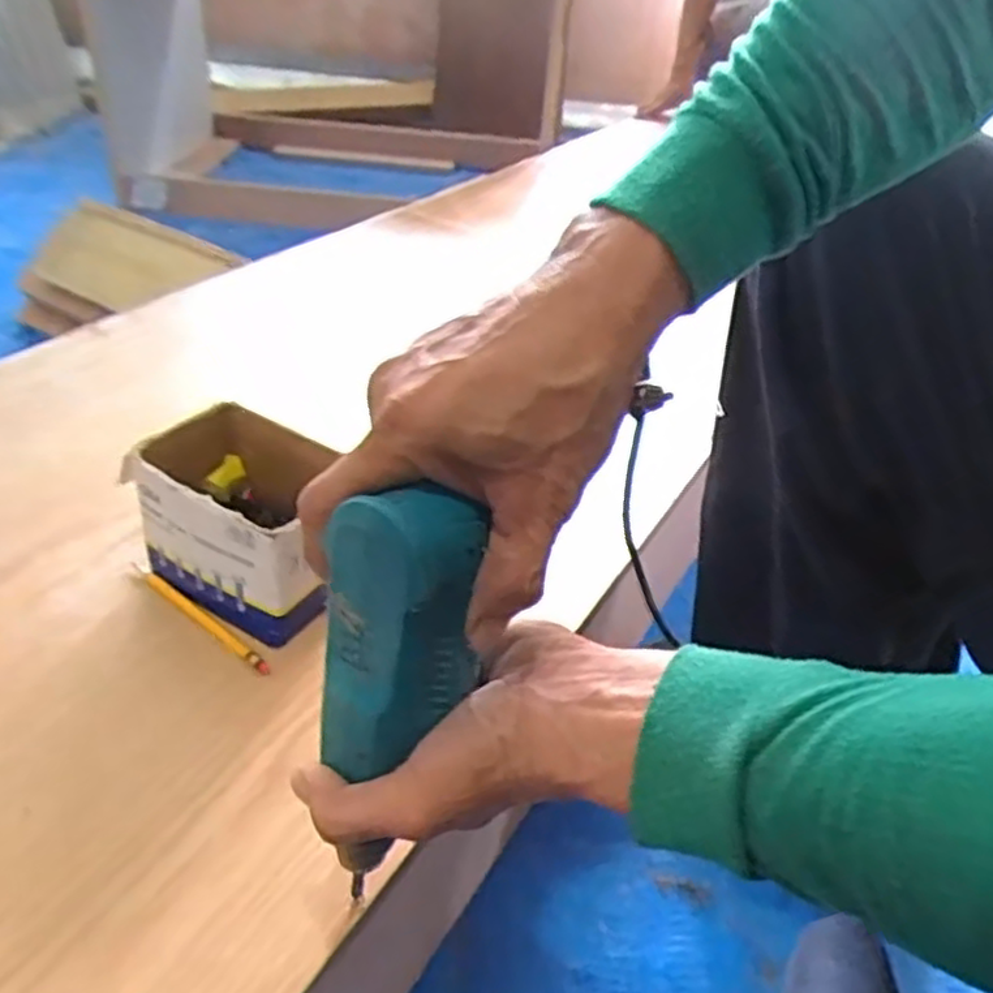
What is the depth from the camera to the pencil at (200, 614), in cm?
57.7
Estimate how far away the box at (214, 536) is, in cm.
58.4
